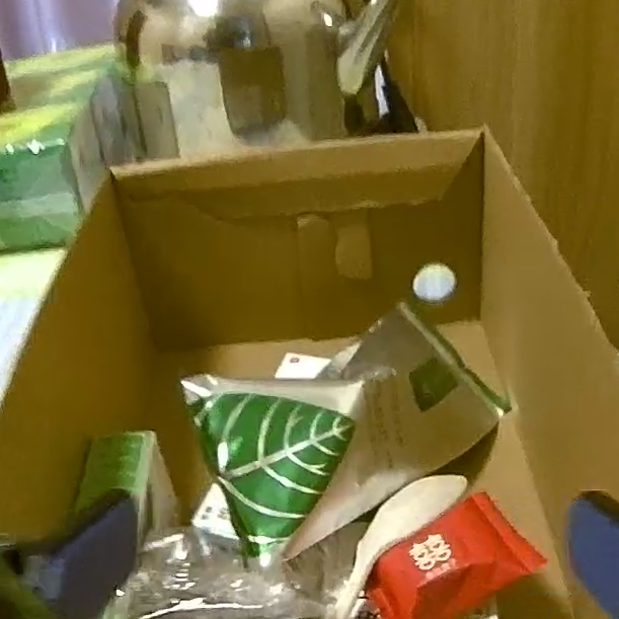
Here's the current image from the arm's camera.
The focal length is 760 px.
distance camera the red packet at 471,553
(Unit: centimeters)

About 28 cm.

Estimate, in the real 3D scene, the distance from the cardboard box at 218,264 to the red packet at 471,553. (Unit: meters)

roughly 0.24 m

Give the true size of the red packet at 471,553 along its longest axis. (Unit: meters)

I'd guess 0.06 m.

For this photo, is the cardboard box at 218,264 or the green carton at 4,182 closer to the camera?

The nearer one is the cardboard box.

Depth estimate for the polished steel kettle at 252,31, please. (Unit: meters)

I'd estimate 0.56 m.

